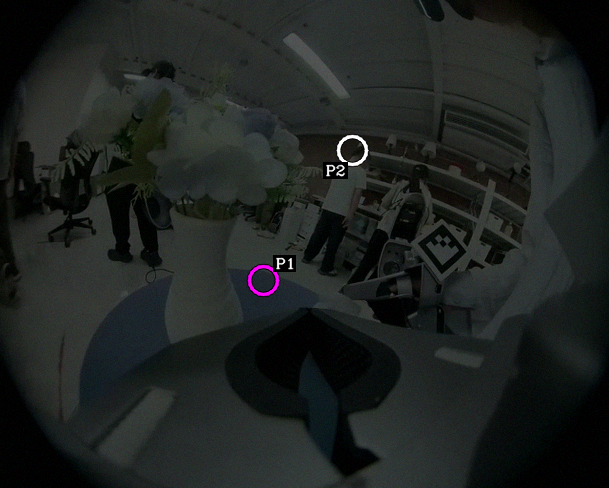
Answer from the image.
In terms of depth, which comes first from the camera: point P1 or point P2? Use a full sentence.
Out of point P1 and point P2, closest to the camera is point P1.
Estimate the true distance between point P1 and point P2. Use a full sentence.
From point P1 to point P2 it is 3.24 metres.
